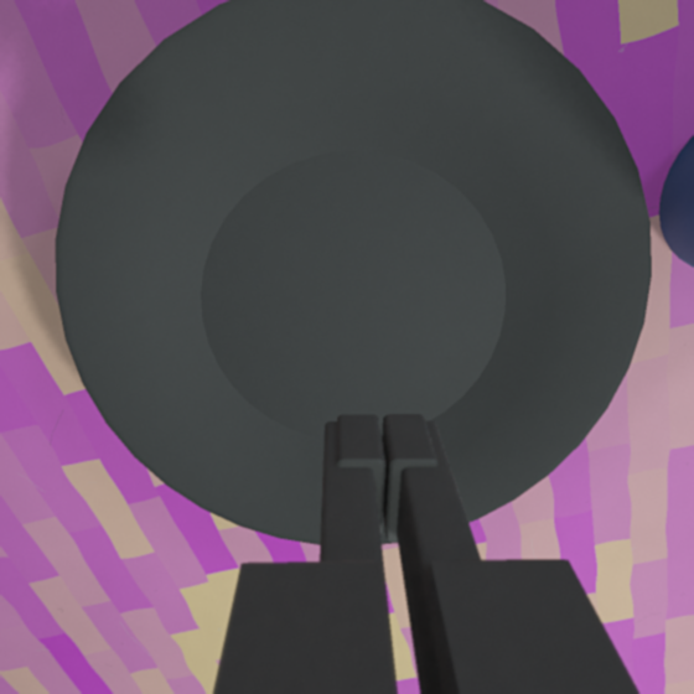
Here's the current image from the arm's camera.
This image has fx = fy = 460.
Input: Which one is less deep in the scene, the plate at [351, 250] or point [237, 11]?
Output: Point [237, 11]
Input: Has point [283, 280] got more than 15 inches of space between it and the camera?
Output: No
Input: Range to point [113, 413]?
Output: 7.5 inches
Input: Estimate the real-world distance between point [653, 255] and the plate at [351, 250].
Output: 4.8 inches
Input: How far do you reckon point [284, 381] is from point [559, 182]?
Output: 5.2 inches
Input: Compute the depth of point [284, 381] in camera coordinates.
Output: 8.1 inches
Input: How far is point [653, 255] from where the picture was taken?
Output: 7.4 inches
